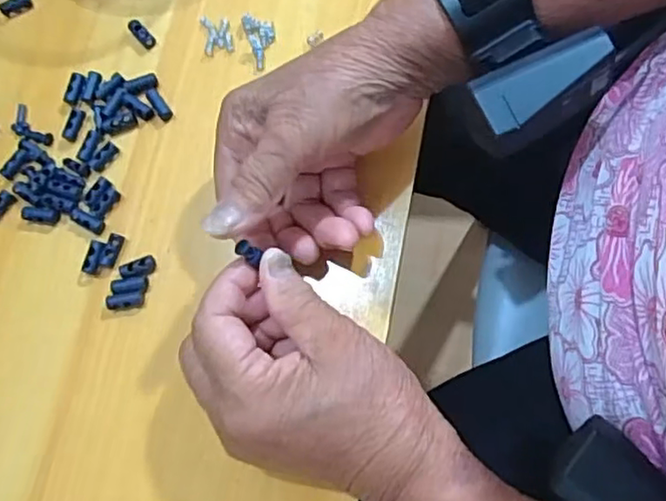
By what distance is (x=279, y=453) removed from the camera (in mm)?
267

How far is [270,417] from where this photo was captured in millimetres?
258

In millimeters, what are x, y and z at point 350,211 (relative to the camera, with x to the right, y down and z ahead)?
(9, -20, 319)

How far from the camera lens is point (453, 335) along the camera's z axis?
814mm

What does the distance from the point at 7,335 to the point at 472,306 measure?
22.88 inches

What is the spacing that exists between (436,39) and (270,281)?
133 mm

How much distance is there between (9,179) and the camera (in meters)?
0.37

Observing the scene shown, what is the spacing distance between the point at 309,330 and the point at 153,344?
0.349 feet

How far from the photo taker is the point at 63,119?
1.238 feet

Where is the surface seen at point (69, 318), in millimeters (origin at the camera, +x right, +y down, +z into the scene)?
(-142, 37, 354)

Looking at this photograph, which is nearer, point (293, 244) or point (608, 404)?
point (608, 404)

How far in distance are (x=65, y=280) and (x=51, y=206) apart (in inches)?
1.67

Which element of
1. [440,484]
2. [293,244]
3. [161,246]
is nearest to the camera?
[440,484]

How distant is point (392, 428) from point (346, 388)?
0.03 m

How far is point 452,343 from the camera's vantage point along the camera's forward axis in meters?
0.81

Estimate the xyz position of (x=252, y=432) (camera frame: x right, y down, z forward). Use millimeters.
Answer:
(-32, 74, 261)

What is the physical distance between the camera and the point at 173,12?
15.18 inches

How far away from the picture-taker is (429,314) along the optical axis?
811 mm

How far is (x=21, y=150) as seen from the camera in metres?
0.37

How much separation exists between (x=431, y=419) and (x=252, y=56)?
236mm

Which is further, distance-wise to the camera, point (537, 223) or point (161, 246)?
point (537, 223)

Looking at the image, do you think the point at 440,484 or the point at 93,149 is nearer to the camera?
the point at 440,484

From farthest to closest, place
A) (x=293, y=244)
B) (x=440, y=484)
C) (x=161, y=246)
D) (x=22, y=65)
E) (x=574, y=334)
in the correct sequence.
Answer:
(x=22, y=65), (x=161, y=246), (x=293, y=244), (x=574, y=334), (x=440, y=484)
